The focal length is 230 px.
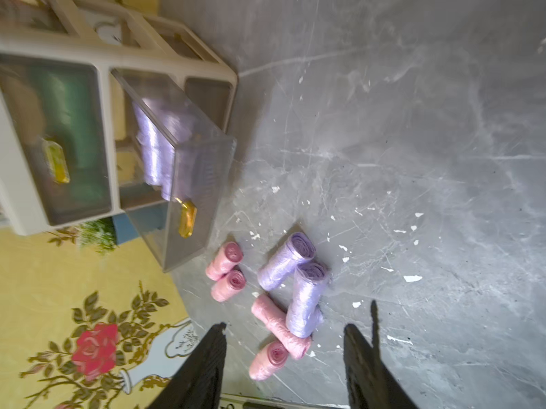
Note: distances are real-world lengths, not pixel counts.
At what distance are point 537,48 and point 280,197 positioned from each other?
253 millimetres

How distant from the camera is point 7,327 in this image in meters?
0.589

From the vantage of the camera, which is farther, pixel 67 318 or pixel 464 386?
pixel 67 318

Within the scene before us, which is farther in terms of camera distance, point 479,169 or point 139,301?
point 139,301

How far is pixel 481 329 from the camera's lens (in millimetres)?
191

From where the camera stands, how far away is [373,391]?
0.061 metres

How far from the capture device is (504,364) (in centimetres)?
18.6

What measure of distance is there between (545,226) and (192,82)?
34.6 centimetres

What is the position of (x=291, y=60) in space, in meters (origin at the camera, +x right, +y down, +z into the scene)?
(0.022, -0.152, 0.260)

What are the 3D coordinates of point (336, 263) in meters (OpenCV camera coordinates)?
(0.078, 0.067, 0.281)

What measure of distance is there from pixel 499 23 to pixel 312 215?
21.3 centimetres

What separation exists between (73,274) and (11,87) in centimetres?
69.0

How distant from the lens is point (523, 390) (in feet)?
0.594

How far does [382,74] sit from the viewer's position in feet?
0.654

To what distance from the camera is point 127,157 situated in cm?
29.5

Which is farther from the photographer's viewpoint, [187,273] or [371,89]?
[187,273]

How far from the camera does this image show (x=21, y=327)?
1.971ft
